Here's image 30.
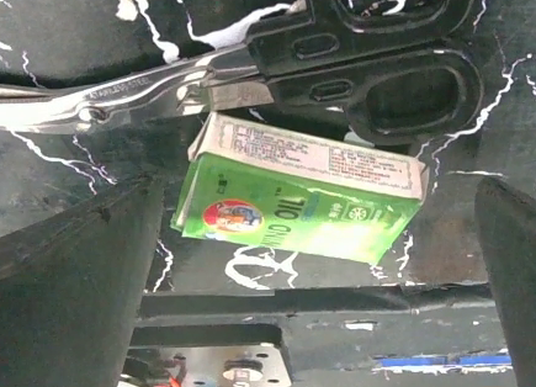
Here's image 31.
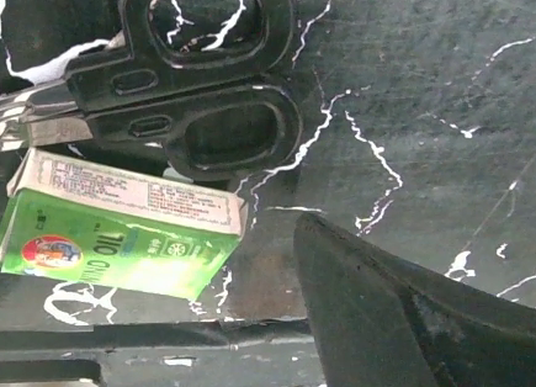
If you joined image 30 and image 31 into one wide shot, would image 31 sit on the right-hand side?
yes
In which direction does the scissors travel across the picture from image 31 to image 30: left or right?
right
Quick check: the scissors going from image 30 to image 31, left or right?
left
